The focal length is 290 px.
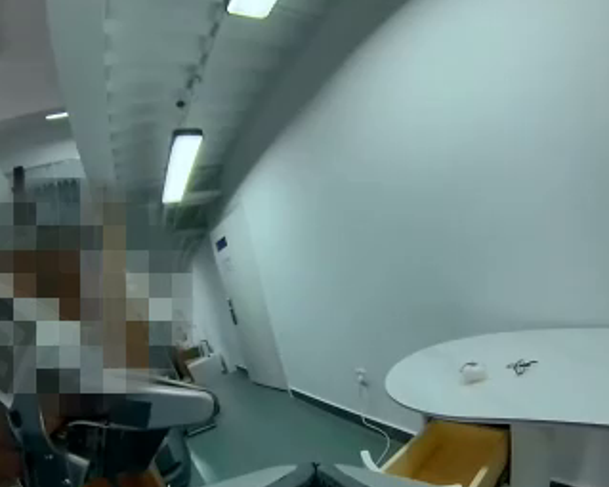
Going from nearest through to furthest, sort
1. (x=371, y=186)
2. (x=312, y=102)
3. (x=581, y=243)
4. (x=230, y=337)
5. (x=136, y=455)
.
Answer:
(x=136, y=455)
(x=581, y=243)
(x=371, y=186)
(x=312, y=102)
(x=230, y=337)

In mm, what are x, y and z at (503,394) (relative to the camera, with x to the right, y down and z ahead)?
(449, 312, 495)

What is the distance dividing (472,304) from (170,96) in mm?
2303

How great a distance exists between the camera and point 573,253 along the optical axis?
2.424 ft

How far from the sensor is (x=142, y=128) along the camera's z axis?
2.219 meters

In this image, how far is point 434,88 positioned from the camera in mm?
1136

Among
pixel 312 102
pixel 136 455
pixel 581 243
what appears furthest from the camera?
pixel 312 102

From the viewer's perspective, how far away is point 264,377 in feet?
10.740

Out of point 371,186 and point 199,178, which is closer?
point 371,186

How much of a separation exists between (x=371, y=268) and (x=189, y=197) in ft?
8.120

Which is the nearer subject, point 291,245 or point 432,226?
point 432,226

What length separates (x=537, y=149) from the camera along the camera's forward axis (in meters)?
0.828

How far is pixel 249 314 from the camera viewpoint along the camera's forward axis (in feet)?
10.684

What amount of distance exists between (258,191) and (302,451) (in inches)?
85.10

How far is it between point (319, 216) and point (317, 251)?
0.778 ft

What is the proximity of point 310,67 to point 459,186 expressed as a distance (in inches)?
49.22

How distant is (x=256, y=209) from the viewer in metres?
2.711

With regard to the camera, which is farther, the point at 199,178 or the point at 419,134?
the point at 199,178

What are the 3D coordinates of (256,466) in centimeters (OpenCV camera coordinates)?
(-35.6, 149.1, 155.3)

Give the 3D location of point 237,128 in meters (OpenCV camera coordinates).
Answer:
(-0.608, -1.069, 2.693)

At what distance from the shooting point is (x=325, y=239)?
190.4 cm

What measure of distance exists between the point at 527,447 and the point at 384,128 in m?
1.392

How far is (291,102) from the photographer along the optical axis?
6.615 feet
